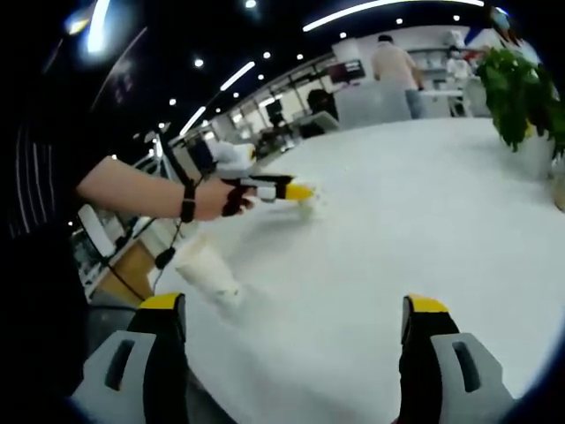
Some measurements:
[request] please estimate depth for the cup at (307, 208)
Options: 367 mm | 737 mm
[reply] 367 mm
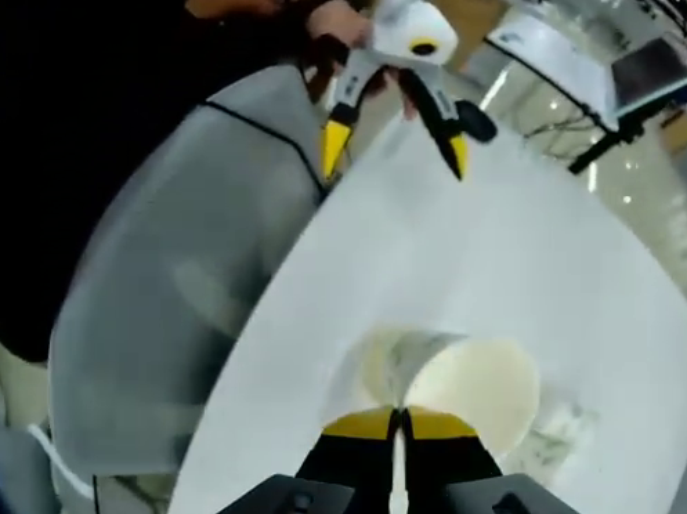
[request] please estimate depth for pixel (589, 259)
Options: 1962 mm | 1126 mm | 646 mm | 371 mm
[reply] 371 mm
